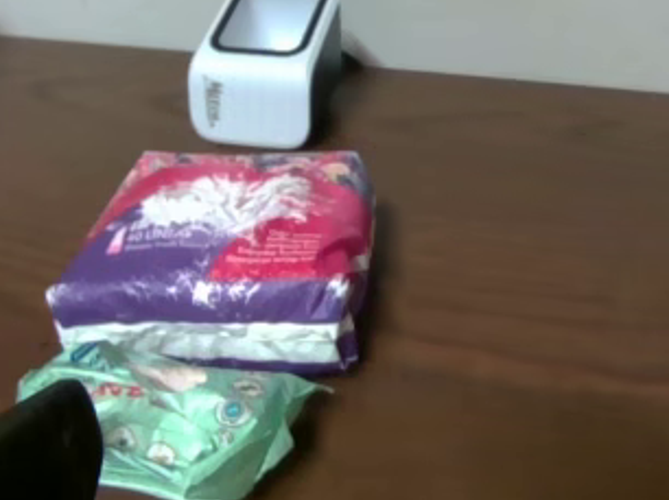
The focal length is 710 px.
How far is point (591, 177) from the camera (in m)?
0.481
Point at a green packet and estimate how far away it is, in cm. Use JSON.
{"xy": [195, 420], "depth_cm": 25.4}
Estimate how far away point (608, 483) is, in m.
0.279
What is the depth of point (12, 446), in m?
0.077
